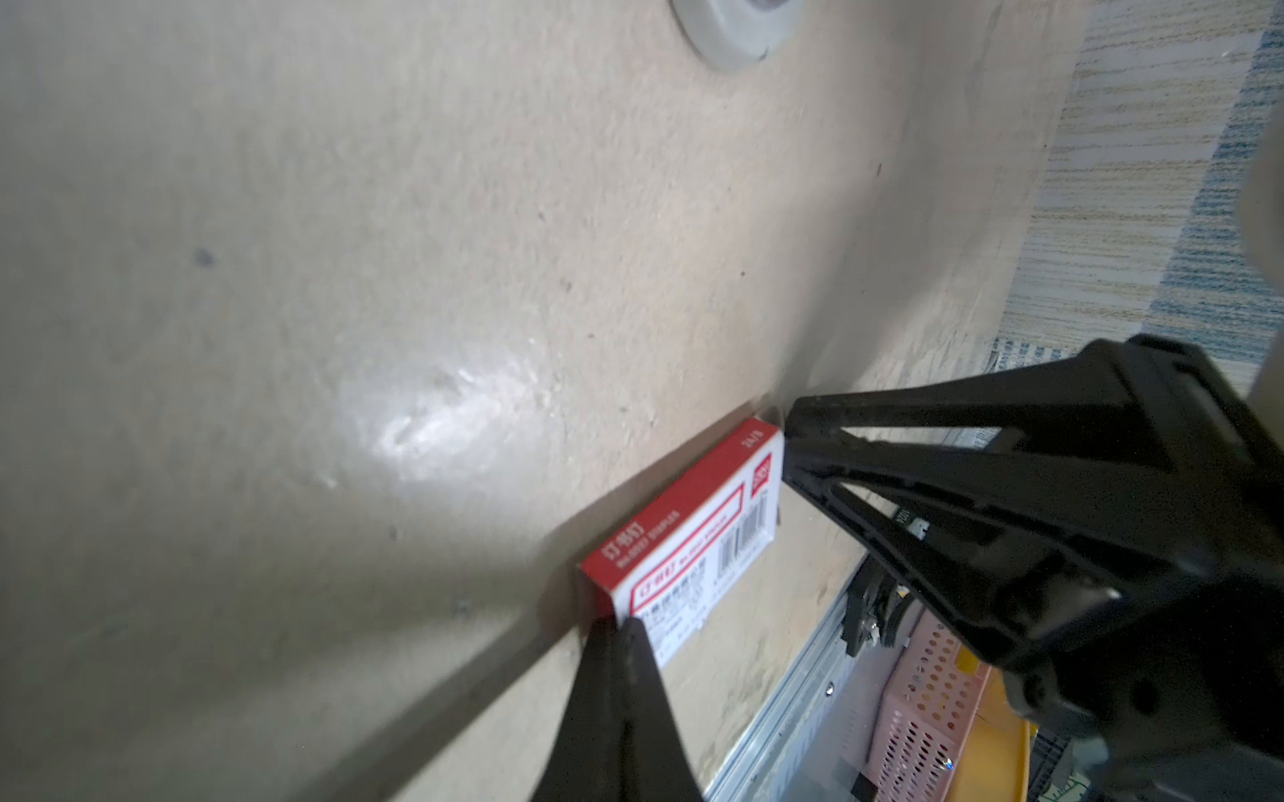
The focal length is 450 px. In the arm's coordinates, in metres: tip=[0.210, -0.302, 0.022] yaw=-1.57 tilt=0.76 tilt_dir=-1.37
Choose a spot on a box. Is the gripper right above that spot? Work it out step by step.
Box: at (671, 563)
Where the gripper would land: (578, 615)
Error right in the picture ≈ 0.016 m
Error up in the picture ≈ 0.012 m
Picture right, in the arm's axes = (cos(yaw), sin(yaw)) = (cos(-1.57), sin(-1.57)) = (0.001, -1.000)
Picture up, in the arm's axes = (-sin(yaw), cos(yaw)) = (1.000, 0.001)
Move = error right * picture right + error up * picture up = 0.016 * (0.001, -1.000) + 0.012 * (1.000, 0.001) = (0.012, -0.016) m
Goal = tip + move = (0.210, -0.302) + (0.012, -0.016) = (0.222, -0.318) m
Distance to move = sqrt(0.012^2 + (-0.016)^2) = 0.02000 m
Lined up (within 0.02 m)? 0.02000 >= 0.02, so no
